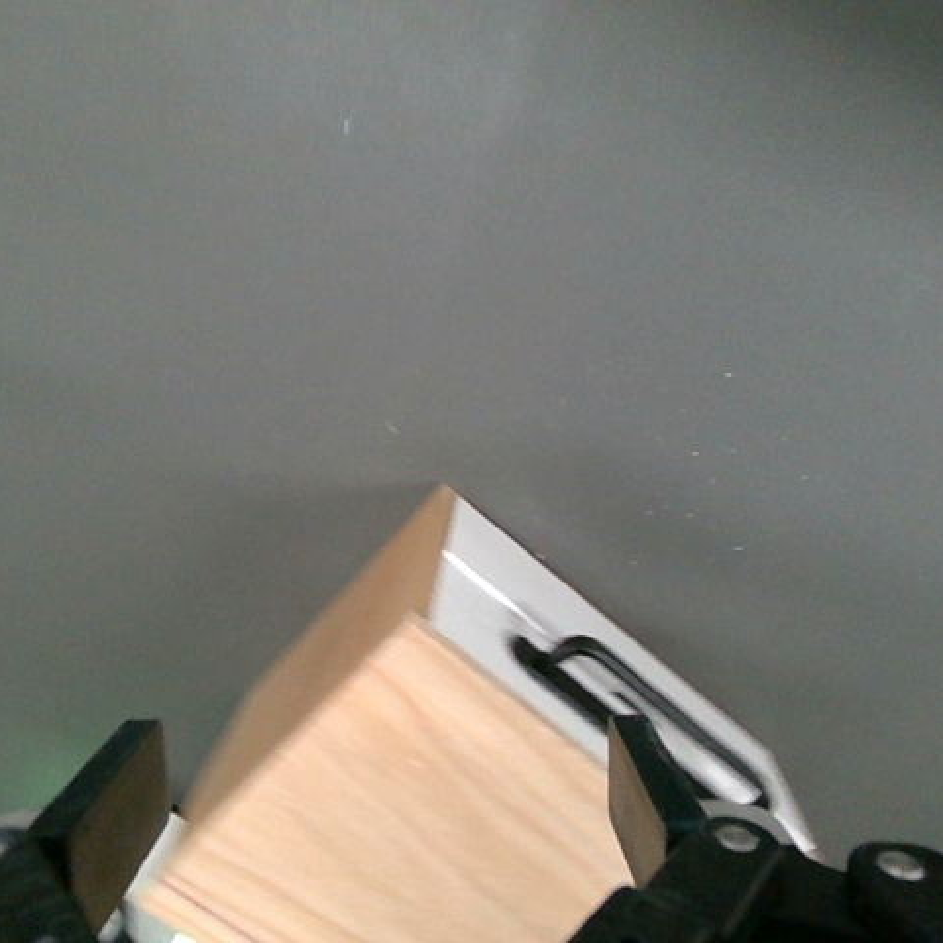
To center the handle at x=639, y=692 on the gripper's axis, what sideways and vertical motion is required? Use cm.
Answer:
right: 12.3 centimeters, down: 8.0 centimeters
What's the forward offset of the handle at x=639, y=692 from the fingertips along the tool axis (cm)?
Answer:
approximately 25.7 centimeters
